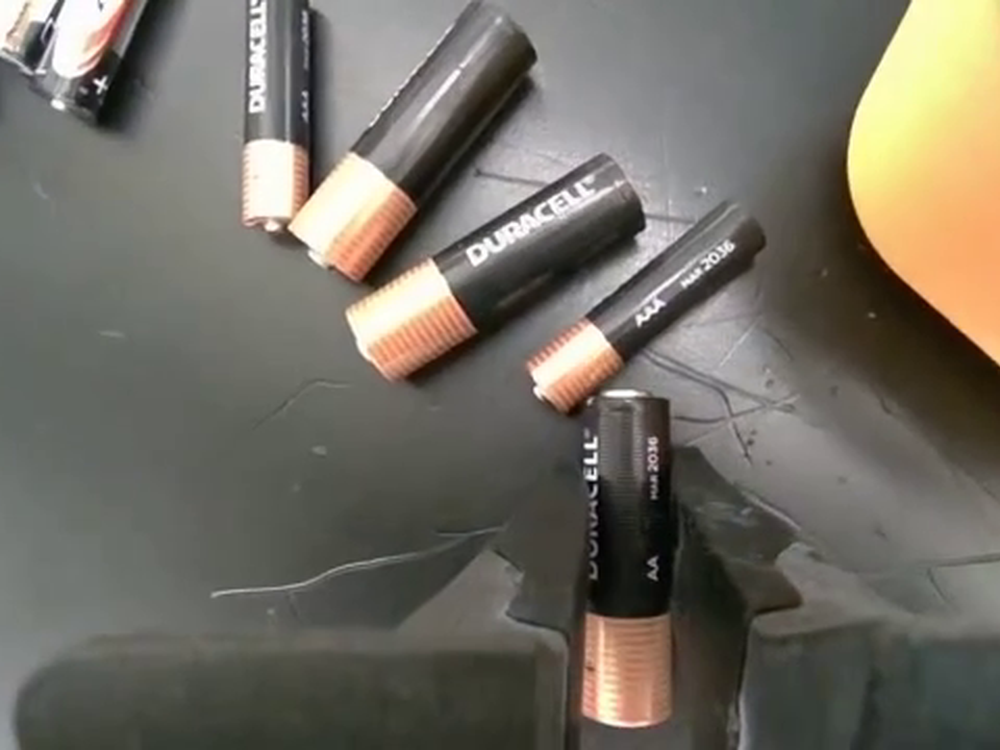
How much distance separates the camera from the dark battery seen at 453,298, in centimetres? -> 10.6
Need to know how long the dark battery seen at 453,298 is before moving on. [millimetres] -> 51
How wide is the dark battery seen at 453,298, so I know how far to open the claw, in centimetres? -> 1.4
